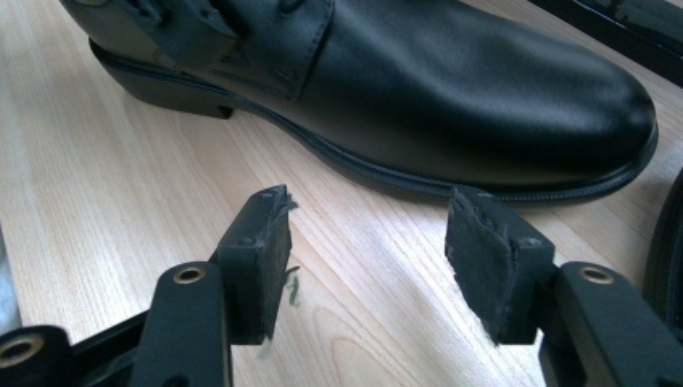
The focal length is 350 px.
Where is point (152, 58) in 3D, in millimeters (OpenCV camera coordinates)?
(-95, -68, 175)

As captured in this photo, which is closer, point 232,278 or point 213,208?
point 232,278

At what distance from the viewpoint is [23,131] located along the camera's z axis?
8.86 inches

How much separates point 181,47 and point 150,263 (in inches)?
4.14

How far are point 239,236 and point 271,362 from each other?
0.318ft

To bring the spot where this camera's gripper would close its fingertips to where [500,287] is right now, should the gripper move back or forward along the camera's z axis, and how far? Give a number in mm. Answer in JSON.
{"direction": "back", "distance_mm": 35}

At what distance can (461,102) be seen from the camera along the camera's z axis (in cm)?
13.3

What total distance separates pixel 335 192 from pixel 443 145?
59 millimetres

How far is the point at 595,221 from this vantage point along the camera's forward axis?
0.151 m

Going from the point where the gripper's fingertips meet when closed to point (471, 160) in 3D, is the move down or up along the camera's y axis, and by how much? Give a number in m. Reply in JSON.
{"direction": "up", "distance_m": 0.022}

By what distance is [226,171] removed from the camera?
0.189 m

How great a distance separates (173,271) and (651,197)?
7.43 inches

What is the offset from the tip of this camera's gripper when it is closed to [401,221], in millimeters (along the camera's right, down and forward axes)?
(20, 5, 52)

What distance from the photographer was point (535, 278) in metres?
0.073

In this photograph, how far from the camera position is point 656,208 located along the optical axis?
0.491 feet

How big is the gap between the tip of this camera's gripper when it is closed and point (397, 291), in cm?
5.5

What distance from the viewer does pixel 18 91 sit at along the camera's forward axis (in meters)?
0.241

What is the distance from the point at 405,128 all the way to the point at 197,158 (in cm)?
12.0

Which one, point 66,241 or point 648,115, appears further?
point 66,241

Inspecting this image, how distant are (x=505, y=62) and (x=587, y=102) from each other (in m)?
0.034

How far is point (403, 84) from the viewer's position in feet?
0.440

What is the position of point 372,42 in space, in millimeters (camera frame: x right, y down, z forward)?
(13, -58, 134)

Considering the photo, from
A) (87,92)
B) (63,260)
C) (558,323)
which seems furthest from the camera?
(87,92)

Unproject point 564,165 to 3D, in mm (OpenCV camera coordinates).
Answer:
(88, -11, 136)

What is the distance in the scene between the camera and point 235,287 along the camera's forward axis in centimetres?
7.3

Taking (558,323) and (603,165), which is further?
(603,165)

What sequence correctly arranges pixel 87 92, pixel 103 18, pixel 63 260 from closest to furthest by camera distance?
pixel 103 18 → pixel 63 260 → pixel 87 92
